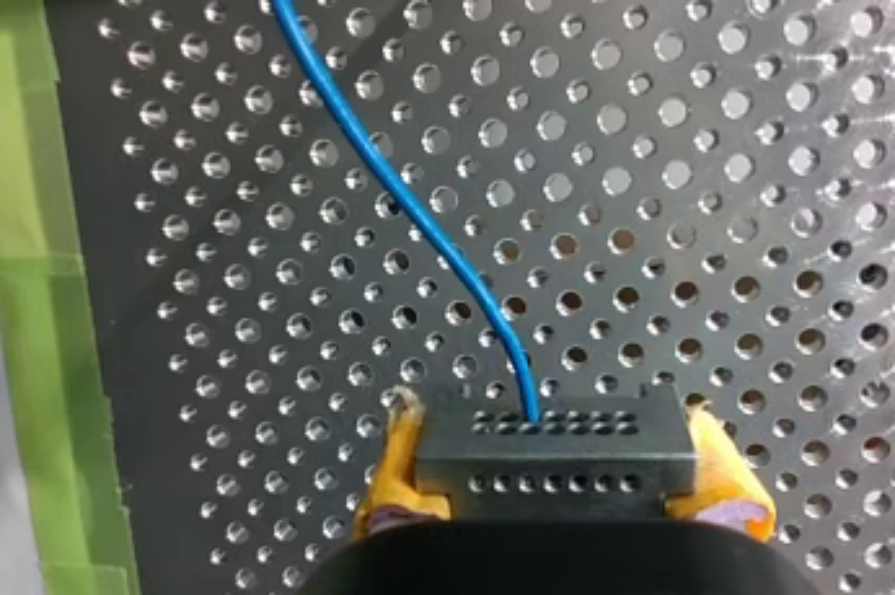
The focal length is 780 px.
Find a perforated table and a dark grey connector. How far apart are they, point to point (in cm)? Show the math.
Perforated table: pixel (829, 259), depth: about 25.9 cm
Dark grey connector: pixel (560, 459), depth: about 12.3 cm
Gap across the image: about 10.2 cm
Depth gap = 25.9 - 12.3 = 13.6 cm
Straight-line distance = sqrt(gap across the image^2 + depth gap^2) = sqrt(10.2^2 + 13.6^2) = 17.0 cm
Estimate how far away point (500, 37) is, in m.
0.26
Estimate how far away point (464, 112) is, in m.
0.27
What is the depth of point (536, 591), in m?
0.09
